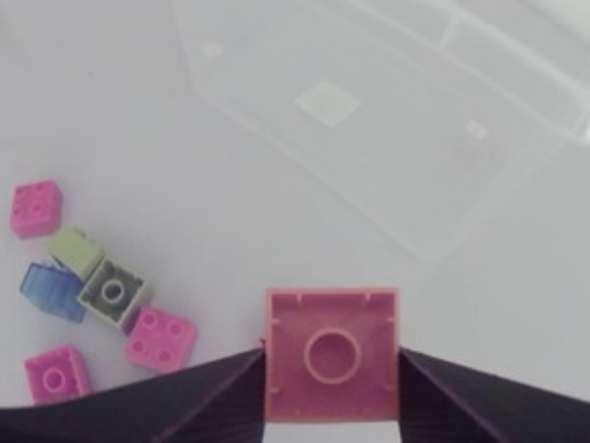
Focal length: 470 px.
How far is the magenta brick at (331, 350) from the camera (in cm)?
10.4
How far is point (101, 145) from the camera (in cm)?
30.4
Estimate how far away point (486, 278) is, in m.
0.30
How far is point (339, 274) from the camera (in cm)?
28.4
